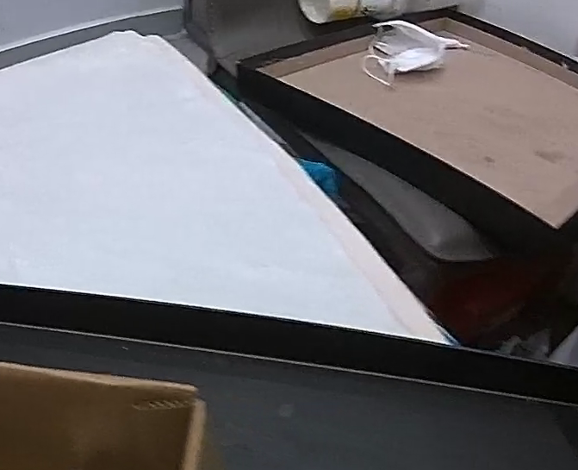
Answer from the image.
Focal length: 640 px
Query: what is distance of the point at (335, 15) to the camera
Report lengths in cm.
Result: 78.5 cm
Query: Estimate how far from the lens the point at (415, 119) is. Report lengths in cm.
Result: 65.7 cm
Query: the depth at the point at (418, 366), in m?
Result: 0.366 m
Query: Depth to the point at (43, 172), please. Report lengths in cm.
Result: 50.5 cm
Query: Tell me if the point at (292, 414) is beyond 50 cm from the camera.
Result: nope
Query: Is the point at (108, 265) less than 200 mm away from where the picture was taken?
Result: nope
